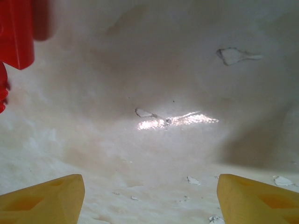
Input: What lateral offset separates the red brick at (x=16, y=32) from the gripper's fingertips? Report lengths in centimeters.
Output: Left 5.5 cm.
